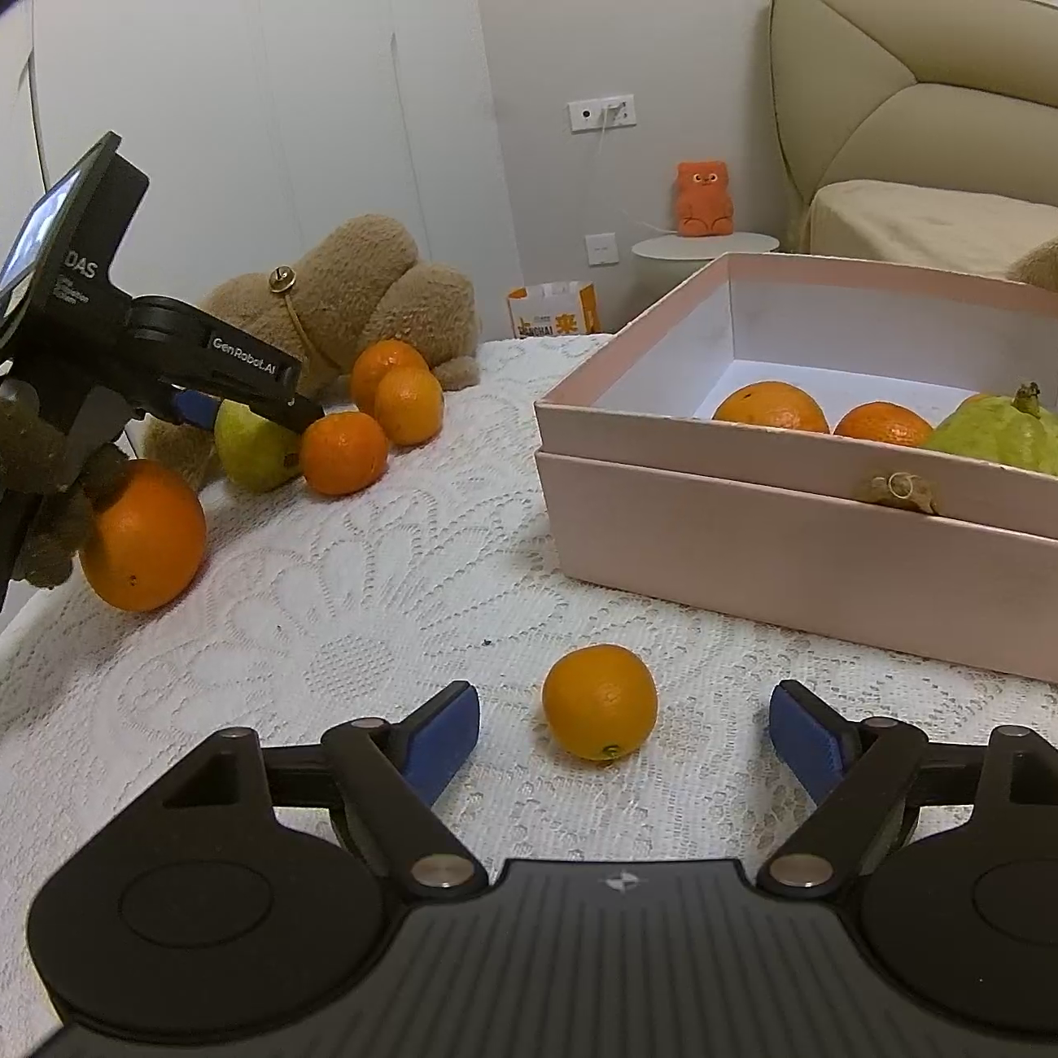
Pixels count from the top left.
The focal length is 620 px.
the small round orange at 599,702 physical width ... 29 millimeters
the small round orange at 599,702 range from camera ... 148 millimeters
